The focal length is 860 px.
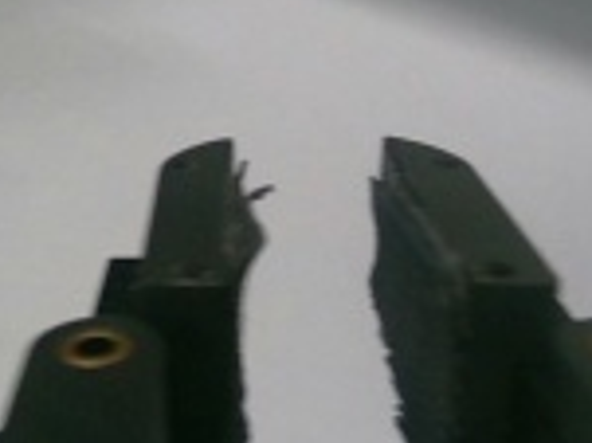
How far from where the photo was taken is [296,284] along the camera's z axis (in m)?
0.242

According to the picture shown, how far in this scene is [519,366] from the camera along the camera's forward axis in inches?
3.16

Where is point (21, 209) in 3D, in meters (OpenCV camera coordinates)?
(-0.097, -0.004, 0.294)

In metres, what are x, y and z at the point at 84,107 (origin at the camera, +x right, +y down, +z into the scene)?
(-0.080, -0.043, 0.315)

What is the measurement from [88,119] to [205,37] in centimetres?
5.4

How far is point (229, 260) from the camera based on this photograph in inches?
3.28

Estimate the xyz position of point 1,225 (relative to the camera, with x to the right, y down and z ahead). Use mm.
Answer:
(-103, 1, 292)

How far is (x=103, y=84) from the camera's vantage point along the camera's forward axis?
1.048 ft

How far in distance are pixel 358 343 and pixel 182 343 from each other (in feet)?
0.493

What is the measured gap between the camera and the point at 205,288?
7.9cm

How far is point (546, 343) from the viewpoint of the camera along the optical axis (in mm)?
78

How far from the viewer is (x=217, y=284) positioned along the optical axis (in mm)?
79

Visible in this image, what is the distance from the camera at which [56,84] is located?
0.328 meters

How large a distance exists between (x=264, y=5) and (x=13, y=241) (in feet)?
0.412

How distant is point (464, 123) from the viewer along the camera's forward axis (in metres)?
0.257
